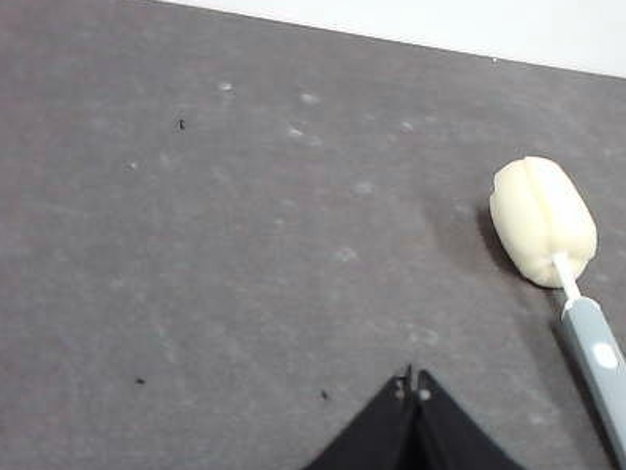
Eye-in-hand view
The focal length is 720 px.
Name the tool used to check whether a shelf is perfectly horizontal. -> A spirit level
lateral offset of the cup brush located at (590,336) from the gripper fingers? (in inches) No need to be exact. Don't use digits. -> right: three inches
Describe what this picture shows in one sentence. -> A cream sponge-like head on a grey handle lies at the right of a dark grey surface, with the dark tips of a gripper visible at the bottom edge.
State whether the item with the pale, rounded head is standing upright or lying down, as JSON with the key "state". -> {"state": "lying down"}
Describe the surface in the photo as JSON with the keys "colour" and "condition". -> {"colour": "dark grey", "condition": "marked with pale scuffs and a few dark specks"}
